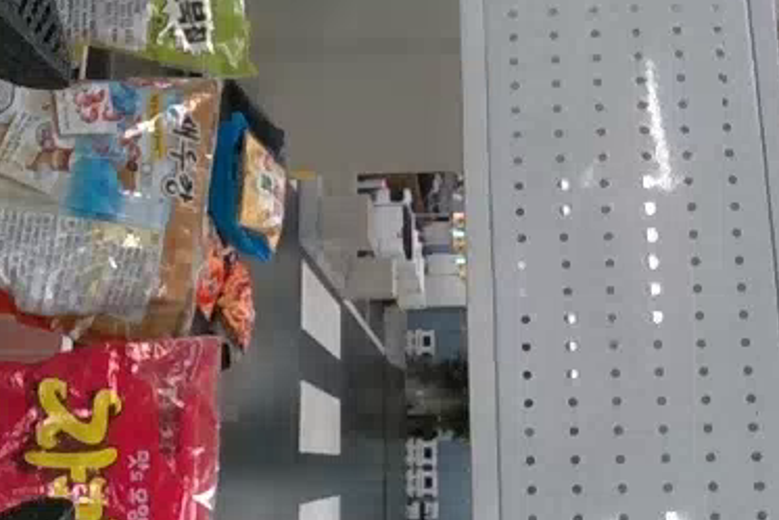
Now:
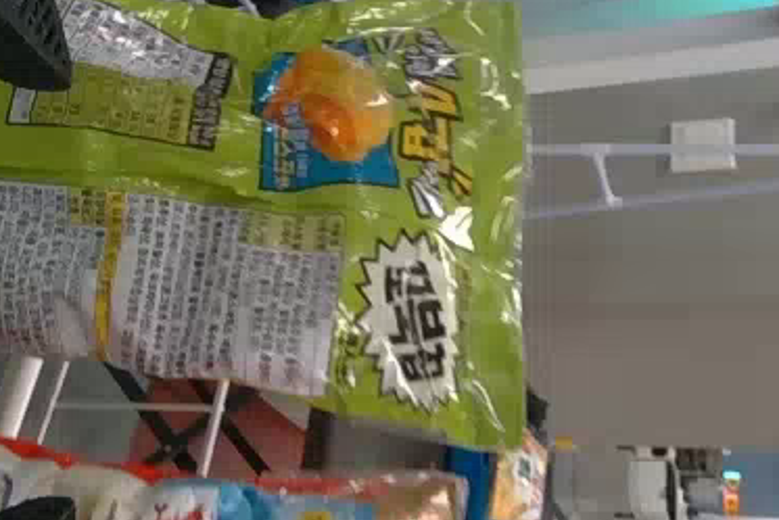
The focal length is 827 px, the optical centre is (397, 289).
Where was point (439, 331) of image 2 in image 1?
[203, 17]
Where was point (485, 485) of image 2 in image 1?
[234, 195]
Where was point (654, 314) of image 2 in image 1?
[371, 53]
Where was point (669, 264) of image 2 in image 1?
[382, 10]
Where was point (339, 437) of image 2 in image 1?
hidden
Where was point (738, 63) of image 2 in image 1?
out of view
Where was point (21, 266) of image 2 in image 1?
out of view
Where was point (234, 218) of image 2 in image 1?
out of view
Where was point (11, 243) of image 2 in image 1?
out of view
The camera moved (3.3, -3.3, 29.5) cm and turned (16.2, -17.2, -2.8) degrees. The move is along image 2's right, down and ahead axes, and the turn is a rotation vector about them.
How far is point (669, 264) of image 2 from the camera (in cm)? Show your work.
Same point in image 1: (382, 10)
Lens distortion: small
With the camera's turn undone = (382, 10) rotated by (-16.2, 17.2, 2.8) degrees = (640, 255)
Shift in x = 640 − 669 = -29 px
Pixels from centre = 640 − 397 = 243 px
Depth = (focal length × move right − pixels from centre × move ahead) ÷ shift = (827 × 3.3 − 243 × 29.5) ÷ (-29) = (2729.1 − 7168.5) ÷ (-29) = -4439.4 ÷ (-29) = 153.1 cm
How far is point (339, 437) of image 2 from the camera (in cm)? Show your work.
Same point in image 1: hidden, so can't triangulate
Depth by eye ≈ 103.7 cm
